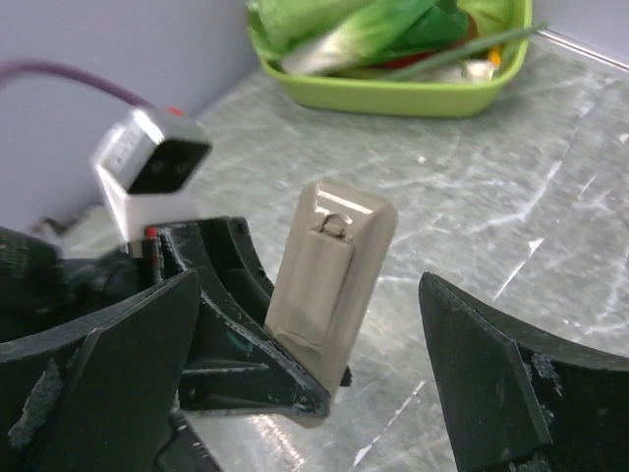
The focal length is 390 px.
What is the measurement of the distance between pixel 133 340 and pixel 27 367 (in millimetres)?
35

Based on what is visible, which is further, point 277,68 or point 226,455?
point 277,68

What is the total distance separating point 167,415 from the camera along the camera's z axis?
0.399ft

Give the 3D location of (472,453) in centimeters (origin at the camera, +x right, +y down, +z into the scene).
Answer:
(3.8, 5.6, 9.7)

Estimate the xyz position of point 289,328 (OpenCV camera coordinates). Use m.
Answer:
(-0.017, 0.049, 0.199)

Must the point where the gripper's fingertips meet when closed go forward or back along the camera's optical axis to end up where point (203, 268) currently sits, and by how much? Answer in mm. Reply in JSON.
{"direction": "forward", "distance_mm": 52}

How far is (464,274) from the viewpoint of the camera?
44.7 cm

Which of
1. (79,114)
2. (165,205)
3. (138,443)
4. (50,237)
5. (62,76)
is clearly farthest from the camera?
(50,237)

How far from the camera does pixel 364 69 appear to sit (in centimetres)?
51.6

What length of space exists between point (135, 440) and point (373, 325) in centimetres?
36.0

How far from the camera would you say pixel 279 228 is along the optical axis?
516 mm

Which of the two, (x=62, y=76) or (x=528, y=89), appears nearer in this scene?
(x=62, y=76)

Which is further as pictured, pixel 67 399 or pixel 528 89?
pixel 528 89

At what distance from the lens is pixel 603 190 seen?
46.1cm

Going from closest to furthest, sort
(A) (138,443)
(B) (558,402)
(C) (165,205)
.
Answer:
(B) (558,402)
(A) (138,443)
(C) (165,205)

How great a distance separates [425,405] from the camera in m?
0.395

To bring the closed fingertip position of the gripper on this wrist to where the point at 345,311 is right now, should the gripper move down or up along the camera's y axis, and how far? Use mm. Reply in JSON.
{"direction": "down", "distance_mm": 20}

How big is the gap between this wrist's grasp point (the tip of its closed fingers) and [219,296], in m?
0.071

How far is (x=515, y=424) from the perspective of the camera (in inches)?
2.92

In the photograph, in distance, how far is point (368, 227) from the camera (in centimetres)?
17.8

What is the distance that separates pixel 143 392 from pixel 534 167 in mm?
517

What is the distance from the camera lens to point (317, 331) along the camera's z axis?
0.632 ft

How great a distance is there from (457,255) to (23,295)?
40.9 centimetres

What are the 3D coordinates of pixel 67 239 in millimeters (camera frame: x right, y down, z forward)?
(-379, 8, 571)

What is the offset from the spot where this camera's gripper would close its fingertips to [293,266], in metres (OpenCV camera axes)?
(-0.009, -0.002, 0.047)

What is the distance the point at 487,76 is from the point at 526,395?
0.488 meters

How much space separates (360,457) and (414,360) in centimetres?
11.2
